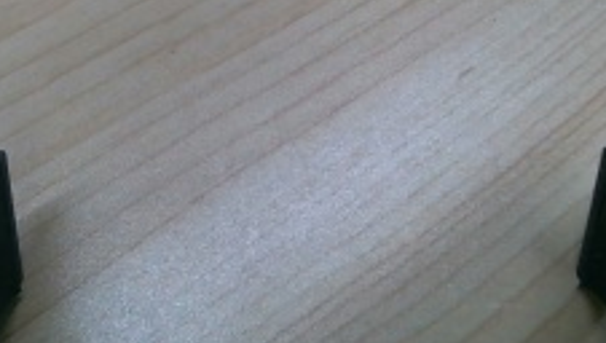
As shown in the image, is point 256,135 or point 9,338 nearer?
point 9,338

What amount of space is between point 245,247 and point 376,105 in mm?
44

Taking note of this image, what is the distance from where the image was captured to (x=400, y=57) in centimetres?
13.9

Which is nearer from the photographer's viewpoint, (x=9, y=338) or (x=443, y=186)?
(x=9, y=338)

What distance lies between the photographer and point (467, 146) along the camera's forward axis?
0.432 ft

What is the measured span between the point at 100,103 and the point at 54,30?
24 millimetres

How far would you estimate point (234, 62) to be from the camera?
13.3 centimetres

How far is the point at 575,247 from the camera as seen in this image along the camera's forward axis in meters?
0.13

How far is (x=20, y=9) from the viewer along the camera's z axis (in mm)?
132

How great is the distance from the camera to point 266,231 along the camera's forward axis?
0.388ft

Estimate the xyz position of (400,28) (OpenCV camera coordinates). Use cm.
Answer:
(2.3, -3.5, 14.2)

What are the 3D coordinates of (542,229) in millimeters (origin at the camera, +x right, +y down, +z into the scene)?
(49, 12, 126)

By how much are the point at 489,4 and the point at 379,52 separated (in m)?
0.03

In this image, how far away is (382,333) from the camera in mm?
114

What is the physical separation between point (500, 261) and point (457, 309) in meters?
0.01

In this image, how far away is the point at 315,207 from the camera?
12.2cm

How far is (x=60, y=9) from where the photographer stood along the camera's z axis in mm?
133

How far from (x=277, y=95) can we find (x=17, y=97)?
58 mm

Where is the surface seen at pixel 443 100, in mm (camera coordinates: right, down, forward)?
(31, -16, 136)
